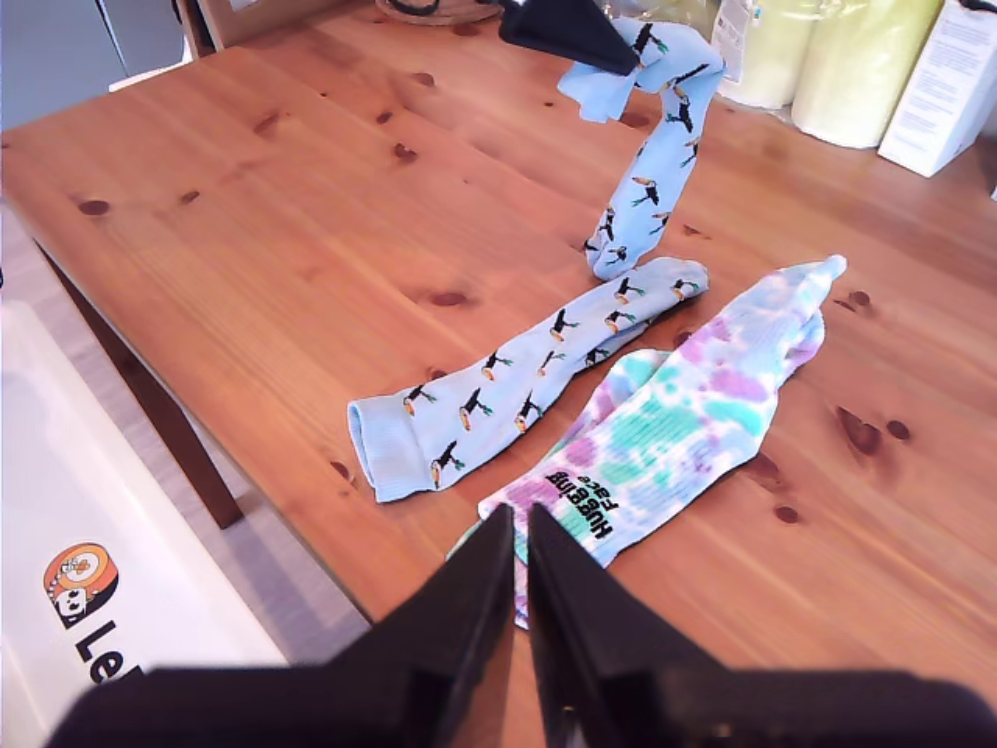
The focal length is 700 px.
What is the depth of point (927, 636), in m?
0.380
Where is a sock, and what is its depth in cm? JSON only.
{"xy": [421, 437], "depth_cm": 45.5}
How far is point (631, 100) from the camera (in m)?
0.763
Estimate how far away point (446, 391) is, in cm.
47.8
